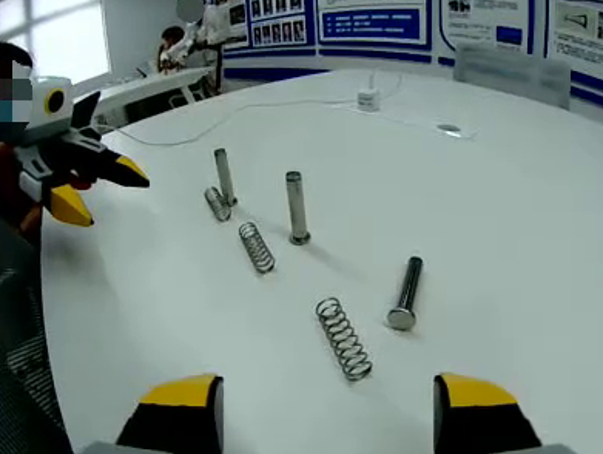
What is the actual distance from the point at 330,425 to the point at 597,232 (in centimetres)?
31.4

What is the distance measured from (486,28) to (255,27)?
2.619m

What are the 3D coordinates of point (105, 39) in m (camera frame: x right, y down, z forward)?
(-2.572, -2.360, 3.111)

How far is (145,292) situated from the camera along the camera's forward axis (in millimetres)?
230

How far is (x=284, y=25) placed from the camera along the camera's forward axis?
9.585 ft

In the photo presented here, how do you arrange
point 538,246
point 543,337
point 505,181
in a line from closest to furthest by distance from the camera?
point 543,337, point 538,246, point 505,181

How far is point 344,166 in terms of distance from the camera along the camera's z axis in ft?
1.263

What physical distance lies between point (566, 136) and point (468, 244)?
501mm

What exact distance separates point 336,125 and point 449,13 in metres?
1.967

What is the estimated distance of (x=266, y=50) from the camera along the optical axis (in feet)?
10.820

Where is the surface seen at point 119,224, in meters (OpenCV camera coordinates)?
(-0.202, -0.002, 0.321)

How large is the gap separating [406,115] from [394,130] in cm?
10.7

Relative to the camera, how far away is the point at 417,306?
0.648ft

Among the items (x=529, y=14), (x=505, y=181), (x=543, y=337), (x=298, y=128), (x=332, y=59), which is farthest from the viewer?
(x=332, y=59)

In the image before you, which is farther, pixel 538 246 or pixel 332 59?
pixel 332 59

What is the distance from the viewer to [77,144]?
28.4 cm

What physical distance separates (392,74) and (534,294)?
104.9cm

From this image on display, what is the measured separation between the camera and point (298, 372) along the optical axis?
0.167 meters

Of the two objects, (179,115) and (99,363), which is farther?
(179,115)

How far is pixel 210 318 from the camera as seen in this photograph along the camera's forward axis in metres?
0.205

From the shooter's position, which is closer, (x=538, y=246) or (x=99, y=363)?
(x=99, y=363)

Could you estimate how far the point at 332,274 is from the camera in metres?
0.232

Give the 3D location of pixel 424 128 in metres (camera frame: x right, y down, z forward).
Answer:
(0.202, -0.163, 0.496)
